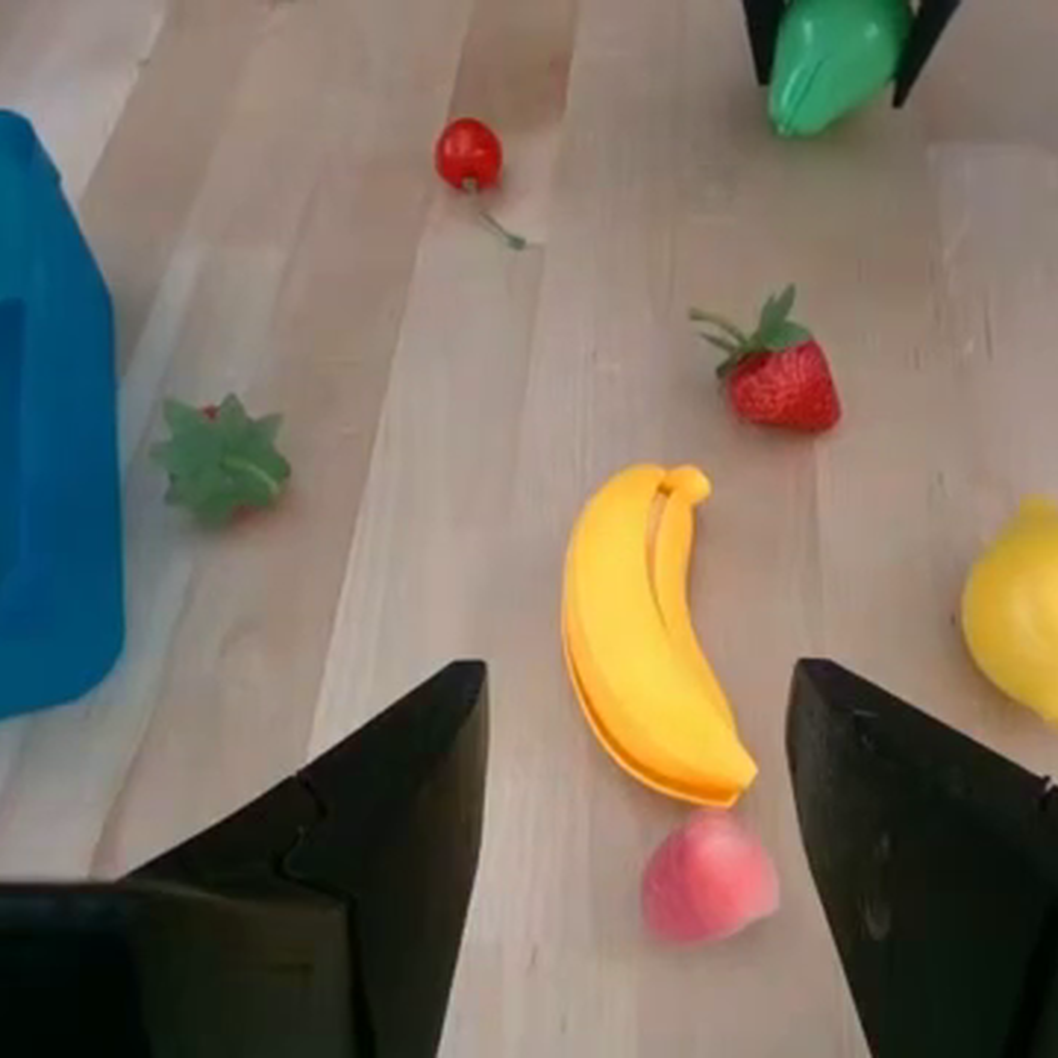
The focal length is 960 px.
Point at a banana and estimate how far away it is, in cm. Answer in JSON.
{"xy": [645, 630], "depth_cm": 23.7}
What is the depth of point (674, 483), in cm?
26.7
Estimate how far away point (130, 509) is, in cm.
30.0
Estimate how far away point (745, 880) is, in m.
0.209
